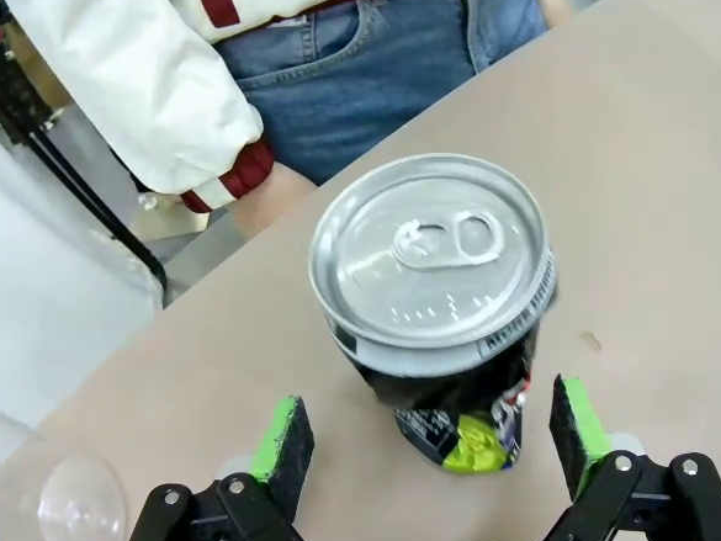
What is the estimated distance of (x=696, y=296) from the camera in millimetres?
196

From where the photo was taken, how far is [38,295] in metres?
0.845

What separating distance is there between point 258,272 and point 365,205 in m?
0.170

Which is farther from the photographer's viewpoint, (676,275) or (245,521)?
(676,275)

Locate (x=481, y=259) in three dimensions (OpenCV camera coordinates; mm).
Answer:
(25, -2, 91)

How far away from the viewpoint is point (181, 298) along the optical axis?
26.7 centimetres

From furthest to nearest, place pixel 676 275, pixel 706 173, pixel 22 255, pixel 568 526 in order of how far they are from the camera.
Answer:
pixel 22 255 > pixel 706 173 > pixel 676 275 > pixel 568 526

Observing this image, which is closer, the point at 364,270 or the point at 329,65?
the point at 364,270

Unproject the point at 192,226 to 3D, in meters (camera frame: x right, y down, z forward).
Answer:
(-0.619, -0.166, 1.569)

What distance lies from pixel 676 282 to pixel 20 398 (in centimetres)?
110.0

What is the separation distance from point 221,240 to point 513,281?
150.3 cm

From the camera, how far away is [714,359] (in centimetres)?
17.6

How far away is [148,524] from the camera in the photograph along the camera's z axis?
0.078 meters

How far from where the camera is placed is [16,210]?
0.800 meters

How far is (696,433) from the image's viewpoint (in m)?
0.161

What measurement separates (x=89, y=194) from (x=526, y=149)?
120.3 centimetres

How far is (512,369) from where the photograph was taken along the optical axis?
0.336 feet

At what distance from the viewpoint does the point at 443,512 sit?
0.173 metres

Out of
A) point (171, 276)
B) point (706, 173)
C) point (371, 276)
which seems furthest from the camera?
point (171, 276)

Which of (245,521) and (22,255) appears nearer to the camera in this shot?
(245,521)

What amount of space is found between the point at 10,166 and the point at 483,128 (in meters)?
1.076

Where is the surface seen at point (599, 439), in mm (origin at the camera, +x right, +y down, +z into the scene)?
(62, 43, 98)

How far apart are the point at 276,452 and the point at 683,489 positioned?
10.1cm
